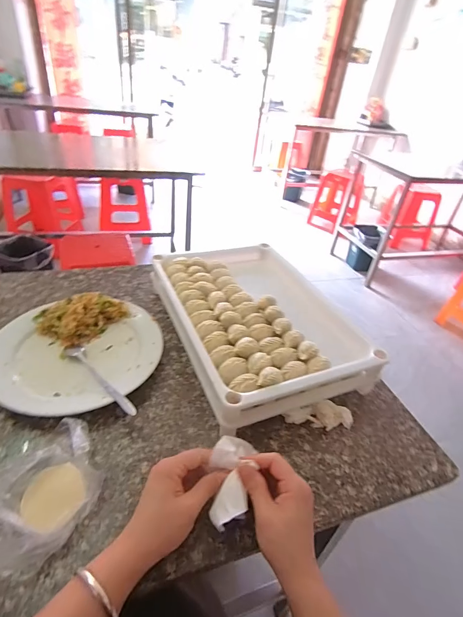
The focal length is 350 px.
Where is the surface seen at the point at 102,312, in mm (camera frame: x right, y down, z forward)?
(-217, 7, 583)

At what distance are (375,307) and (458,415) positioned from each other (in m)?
0.681

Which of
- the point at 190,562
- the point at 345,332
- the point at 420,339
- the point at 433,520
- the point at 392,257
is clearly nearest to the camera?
the point at 190,562

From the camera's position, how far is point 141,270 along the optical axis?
0.764 m

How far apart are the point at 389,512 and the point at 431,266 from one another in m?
1.761

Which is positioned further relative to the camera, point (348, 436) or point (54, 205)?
point (54, 205)

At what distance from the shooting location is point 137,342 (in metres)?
0.567

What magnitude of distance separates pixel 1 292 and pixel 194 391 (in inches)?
16.96

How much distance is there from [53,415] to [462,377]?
1774mm

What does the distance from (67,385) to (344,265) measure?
2232 mm

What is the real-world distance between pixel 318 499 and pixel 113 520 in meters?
0.231

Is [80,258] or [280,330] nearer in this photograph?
[280,330]

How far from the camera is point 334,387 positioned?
509 millimetres

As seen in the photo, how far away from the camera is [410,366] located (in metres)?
1.728

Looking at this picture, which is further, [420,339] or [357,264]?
[357,264]

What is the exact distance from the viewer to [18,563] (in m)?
0.325

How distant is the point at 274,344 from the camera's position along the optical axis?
0.502 meters

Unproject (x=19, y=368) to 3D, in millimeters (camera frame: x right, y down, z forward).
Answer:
(-305, 86, 497)

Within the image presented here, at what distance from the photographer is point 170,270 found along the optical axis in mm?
625

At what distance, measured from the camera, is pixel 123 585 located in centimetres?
28.9

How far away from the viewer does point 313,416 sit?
1.618 feet

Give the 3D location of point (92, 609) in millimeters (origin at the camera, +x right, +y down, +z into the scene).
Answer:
(-108, 235, 270)

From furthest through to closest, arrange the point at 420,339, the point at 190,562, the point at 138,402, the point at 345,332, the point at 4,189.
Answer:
the point at 4,189 > the point at 420,339 > the point at 345,332 > the point at 138,402 > the point at 190,562
